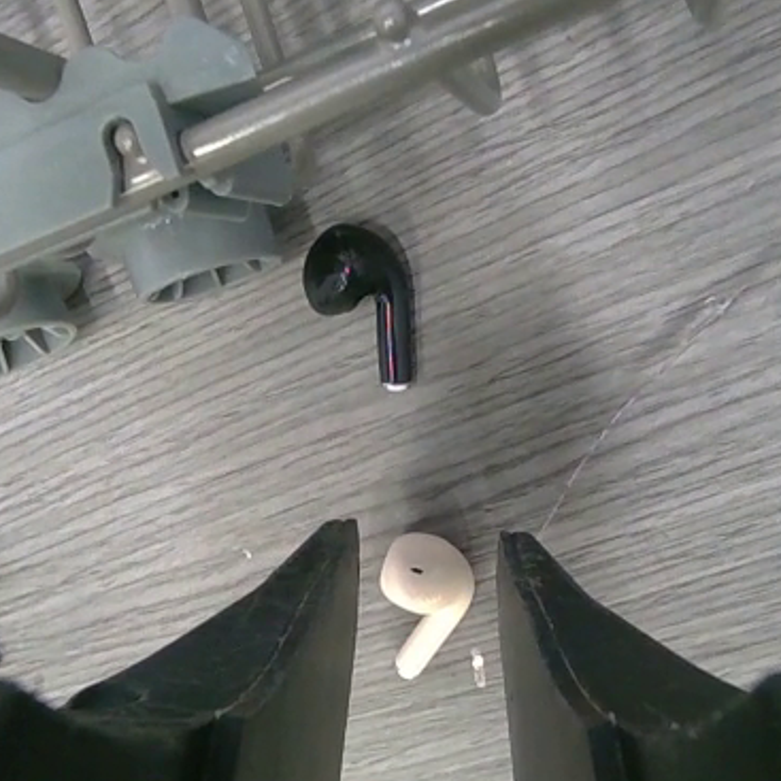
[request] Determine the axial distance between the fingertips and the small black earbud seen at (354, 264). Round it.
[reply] 4 cm
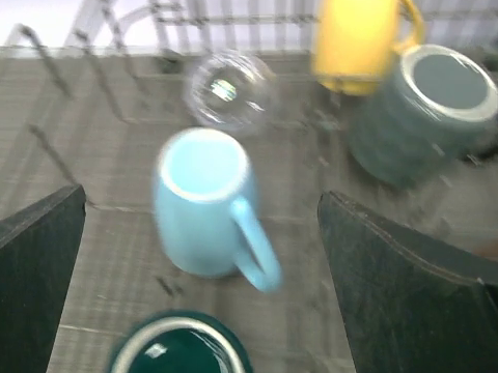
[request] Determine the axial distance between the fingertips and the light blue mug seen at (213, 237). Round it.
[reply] 5 cm
